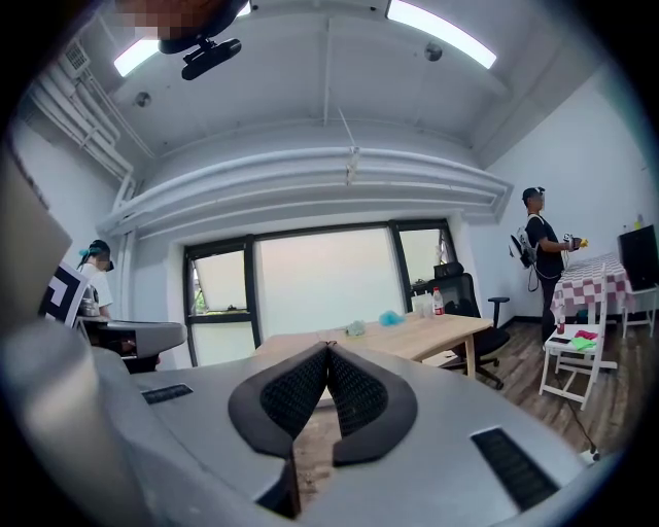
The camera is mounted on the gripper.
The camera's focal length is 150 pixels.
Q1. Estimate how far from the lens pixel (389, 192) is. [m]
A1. 1.54

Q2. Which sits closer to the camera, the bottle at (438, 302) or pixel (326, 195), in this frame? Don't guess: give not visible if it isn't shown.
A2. bottle at (438, 302)

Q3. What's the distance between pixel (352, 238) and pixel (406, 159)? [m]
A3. 0.98

